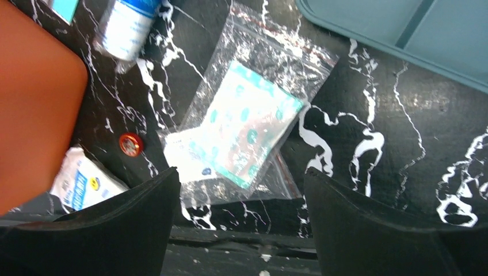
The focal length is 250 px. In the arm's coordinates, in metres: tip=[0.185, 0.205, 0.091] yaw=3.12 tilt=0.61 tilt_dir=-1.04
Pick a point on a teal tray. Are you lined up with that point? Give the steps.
Teal tray: at (431, 31)
Spot straight below the gripper: (267, 138)
Gap right in the image ≈ 0.101 m
Gap up in the image ≈ 0.079 m
Image right, in the arm's axes = (cos(yaw), sin(yaw)) = (cos(3.12), sin(3.12)) = (-1.000, 0.022)
Image up, in the arm's axes = (-sin(yaw), cos(yaw)) = (-0.022, -1.000)
Move = gap right × image right + gap up × image up = 0.101 × (-1.000, 0.022) + 0.079 × (-0.022, -1.000) = (-0.103, -0.077) m
Target = tip + move = (0.185, 0.205) + (-0.103, -0.077) = (0.082, 0.128) m
Distance to move = √((-0.103)² + (-0.077)²) = 0.129 m
Lined up (within 0.02 m)? 0.129 ≥ 0.02, so no
